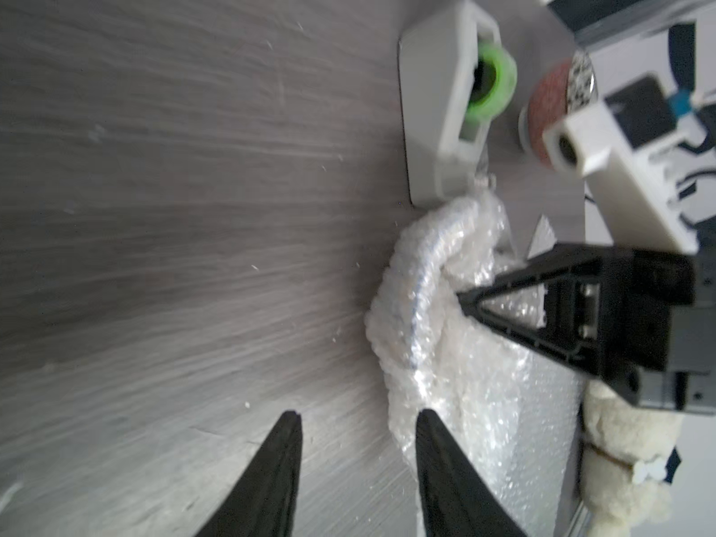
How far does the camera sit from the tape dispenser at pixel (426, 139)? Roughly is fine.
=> Around 20 centimeters.
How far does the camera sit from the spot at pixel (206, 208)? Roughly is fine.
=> Around 13 centimeters.
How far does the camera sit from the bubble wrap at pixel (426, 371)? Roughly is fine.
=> Around 16 centimeters.
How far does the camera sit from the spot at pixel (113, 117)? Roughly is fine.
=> Around 11 centimeters.
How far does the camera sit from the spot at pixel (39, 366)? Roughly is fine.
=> Around 10 centimeters.
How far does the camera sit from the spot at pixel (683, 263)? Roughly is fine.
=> Around 13 centimeters.
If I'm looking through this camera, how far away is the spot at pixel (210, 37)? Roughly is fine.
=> Around 13 centimeters.
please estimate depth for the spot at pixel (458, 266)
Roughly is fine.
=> 18 centimeters, roughly.
